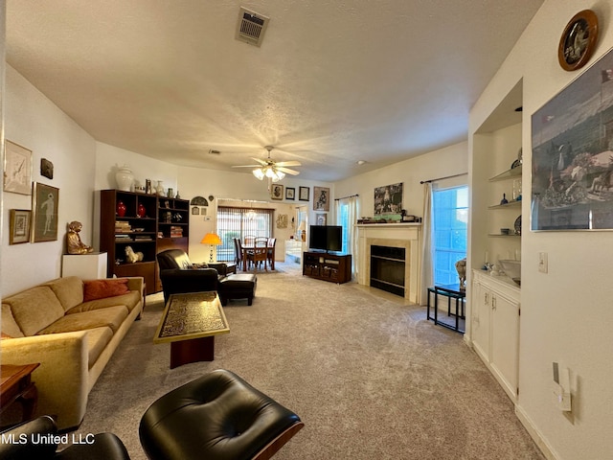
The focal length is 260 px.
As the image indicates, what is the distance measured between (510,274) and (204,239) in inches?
209

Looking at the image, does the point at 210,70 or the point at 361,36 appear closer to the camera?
the point at 361,36

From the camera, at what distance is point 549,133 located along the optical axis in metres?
1.52

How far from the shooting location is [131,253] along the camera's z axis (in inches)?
174

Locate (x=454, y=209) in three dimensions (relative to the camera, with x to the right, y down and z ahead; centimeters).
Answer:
(241, -34, 421)

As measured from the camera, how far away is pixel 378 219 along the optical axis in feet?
18.0

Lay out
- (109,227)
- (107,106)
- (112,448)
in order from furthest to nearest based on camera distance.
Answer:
(109,227)
(107,106)
(112,448)

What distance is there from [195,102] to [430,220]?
3884mm

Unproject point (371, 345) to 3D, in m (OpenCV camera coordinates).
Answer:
(0.72, 1.28, 2.86)

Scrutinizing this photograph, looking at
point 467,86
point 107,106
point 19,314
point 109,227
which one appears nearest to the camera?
point 19,314

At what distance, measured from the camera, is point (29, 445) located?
987 millimetres

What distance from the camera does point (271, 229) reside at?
9.73 meters

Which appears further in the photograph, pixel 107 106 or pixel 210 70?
pixel 107 106

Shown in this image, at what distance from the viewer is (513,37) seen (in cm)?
187

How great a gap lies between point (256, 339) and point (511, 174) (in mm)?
3149

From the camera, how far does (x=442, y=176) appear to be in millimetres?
4277

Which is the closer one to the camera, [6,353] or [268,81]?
[6,353]

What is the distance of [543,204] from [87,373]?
10.3 ft

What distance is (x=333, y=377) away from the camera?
2248 mm

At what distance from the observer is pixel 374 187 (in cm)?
594

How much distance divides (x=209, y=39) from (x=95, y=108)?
212 centimetres

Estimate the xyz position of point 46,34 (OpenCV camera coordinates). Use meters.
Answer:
(-1.90, -1.43, 1.88)

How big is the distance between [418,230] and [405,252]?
499mm
